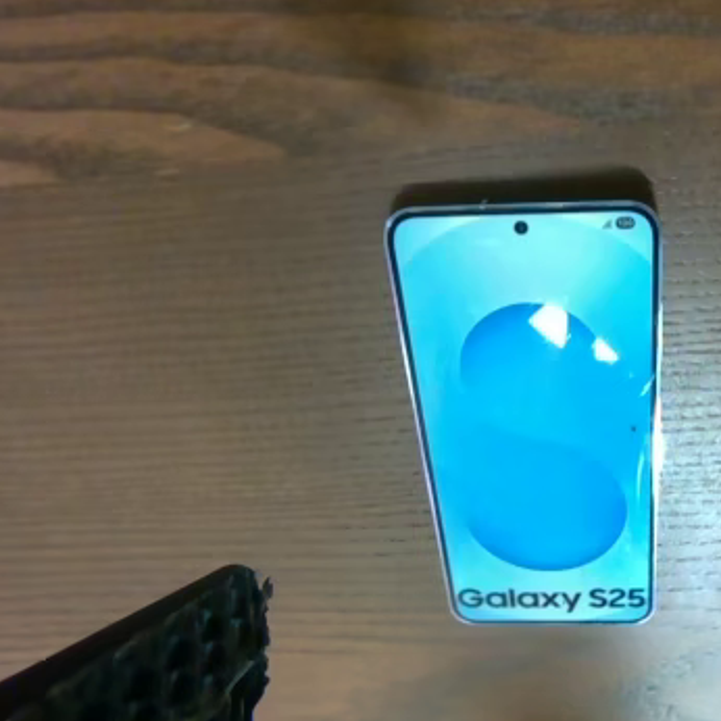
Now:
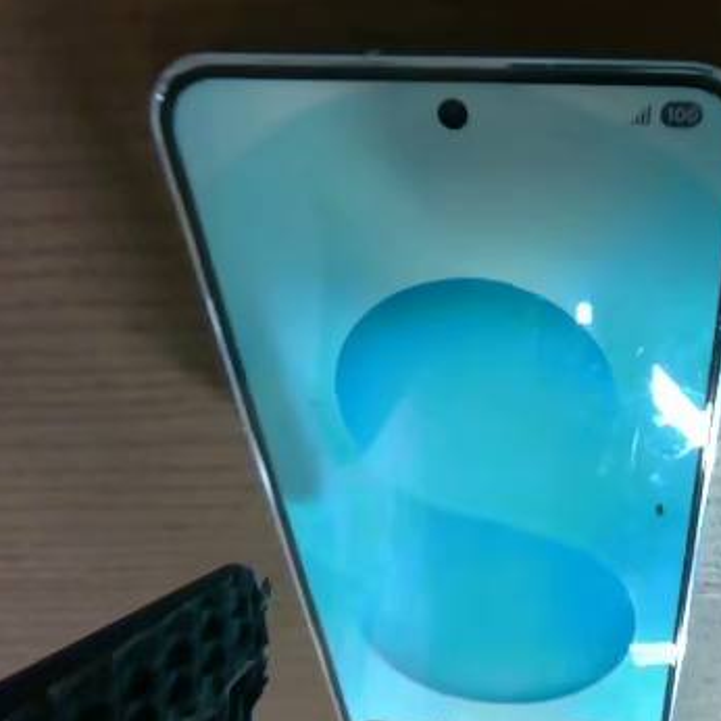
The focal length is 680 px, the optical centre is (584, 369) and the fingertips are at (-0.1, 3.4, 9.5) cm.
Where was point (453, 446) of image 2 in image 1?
[520, 396]
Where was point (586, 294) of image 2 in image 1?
[585, 309]
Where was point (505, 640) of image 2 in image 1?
[552, 522]
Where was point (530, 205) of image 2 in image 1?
[558, 268]
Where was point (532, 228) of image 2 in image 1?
[560, 279]
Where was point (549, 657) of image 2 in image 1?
[575, 537]
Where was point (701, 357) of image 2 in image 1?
[647, 341]
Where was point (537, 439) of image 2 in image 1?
[566, 390]
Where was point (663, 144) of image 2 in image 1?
[618, 236]
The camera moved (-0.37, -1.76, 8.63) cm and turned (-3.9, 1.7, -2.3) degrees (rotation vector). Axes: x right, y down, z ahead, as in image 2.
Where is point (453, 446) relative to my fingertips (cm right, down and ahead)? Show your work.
In image 1: (520, 396)
Lens distortion: small
Corrected for the turn = (520, 396) rotated by (3.9, -1.7, 2.3) degrees = (499, 347)
Disparity in y = 347 - 446 = -99 px
Pixels from centre = 347 - 369 = -22 px
Depth = (focal length * move down - pixels from centre * move ahead) / disparity = (680 * (-1.76) - (-22) * 8.63) / (-99) = (-1196.8 - (-189.86)) / (-99) = -1006.94 / (-99) = 10.2 cm
Right of the camera = (x - centre x) * depth / focal length = (453 - 584) * 10.2 / 680 = -2.0 cm
Down from the camera = (y - centre y) * depth / focal length = (446 - 369) * 10.2 / 680 = 1.2 cm
From the fingertips = (right, down, depth) - fingertips = (-2.0, 1.2, 10.2) - (-0.1, 3.4, 9.5) = (-1.9, -2.2, 0.7) cm
Is that point where the fingertips would close? no
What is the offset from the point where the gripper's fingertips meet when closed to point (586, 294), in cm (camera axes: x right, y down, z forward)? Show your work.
In image 1: (585, 309)
Lens distortion: small
Corrected for the turn = (585, 309) rotated by (3.9, -1.7, 2.3) degrees = (568, 262)
Disparity in y = 262 - 294 = -32 px
Pixels from centre = 262 - 369 = -107 px
Depth = (focal length * move down - pixels from centre * move ahead) / disparity = (680 * (-1.76) - (-107) * 8.63) / (-32) = (-1196.8 - (-923.41)) / (-32) = -273.39 / (-32) = 8.5 cm
Right of the camera = (x - centre x) * depth / focal length = (586 - 584) * 8.5 / 680 = 0.0 cm
Down from the camera = (y - centre y) * depth / focal length = (294 - 369) * 8.5 / 680 = -0.9 cm
From the fingertips = (right, down, depth) - fingertips = (0.0, -0.9, 8.5) - (-0.1, 3.4, 9.5) = (0.1, -4.3, -1.0) cm
Is that point where the fingertips would close? no
